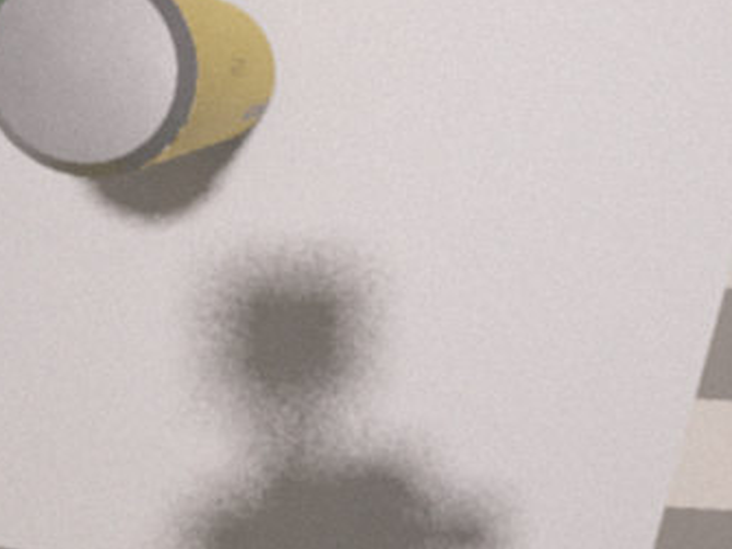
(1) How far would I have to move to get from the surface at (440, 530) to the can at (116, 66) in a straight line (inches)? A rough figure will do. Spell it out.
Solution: Ten inches
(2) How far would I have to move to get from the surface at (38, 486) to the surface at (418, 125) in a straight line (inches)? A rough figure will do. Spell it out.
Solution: Eight inches
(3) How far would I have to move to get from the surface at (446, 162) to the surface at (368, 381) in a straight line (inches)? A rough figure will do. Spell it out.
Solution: Four inches
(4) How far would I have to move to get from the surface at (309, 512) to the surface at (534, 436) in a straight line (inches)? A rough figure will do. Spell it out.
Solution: Four inches
